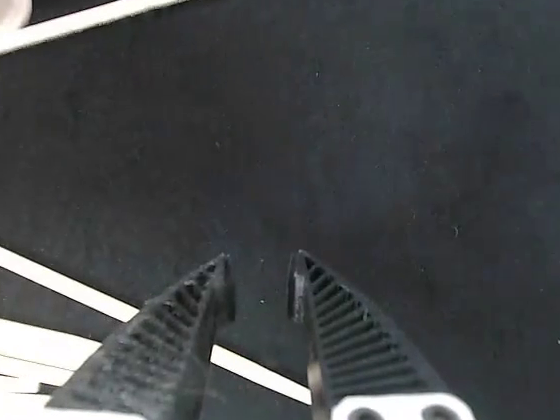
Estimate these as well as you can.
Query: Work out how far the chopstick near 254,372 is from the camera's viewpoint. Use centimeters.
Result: Approx. 17.0 centimetres.
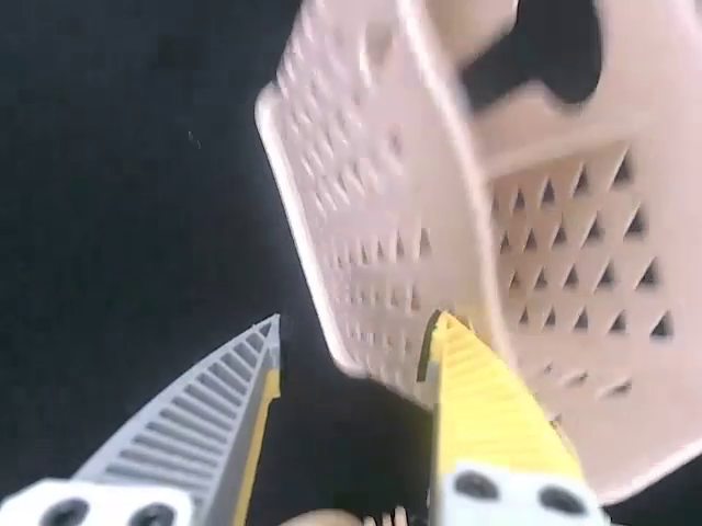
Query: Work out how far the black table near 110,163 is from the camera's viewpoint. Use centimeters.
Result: Approx. 23.6 centimetres.
